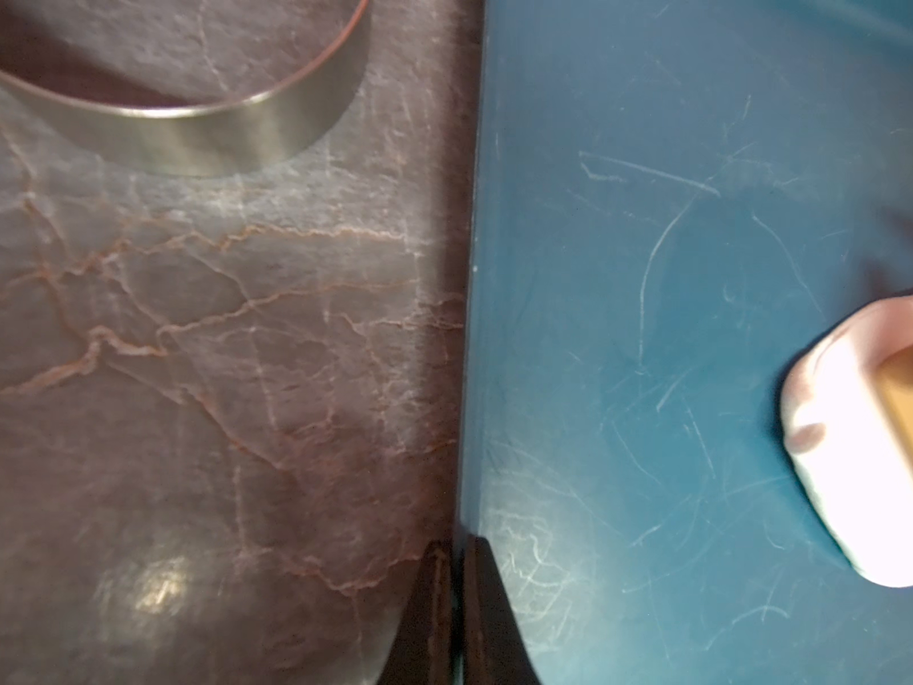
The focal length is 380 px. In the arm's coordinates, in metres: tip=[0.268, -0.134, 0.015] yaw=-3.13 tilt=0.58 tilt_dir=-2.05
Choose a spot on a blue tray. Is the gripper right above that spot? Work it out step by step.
Blue tray: pixel (744, 165)
Where the gripper would land: (456, 555)
Offset right in the image ≈ 0.094 m
Offset up in the image ≈ 0.103 m
Image right, in the arm's axes = (cos(yaw), sin(yaw)) = (cos(-3.13), sin(-3.13)) = (-1.000, -0.012)
Image up, in the arm's axes = (-sin(yaw), cos(yaw)) = (0.012, -1.000)
Move = offset right × image right + offset up × image up = 0.094 × (-1.000, -0.012) + 0.103 × (0.012, -1.000) = (-0.093, -0.104) m
New position = tip + move = (0.268, -0.134) + (-0.093, -0.104) = (0.175, -0.238) m
Length of the move = √((-0.093)² + (-0.104)²) = 0.140 m
Lined up (within 0.02 m)? 0.140 ≥ 0.02, so no
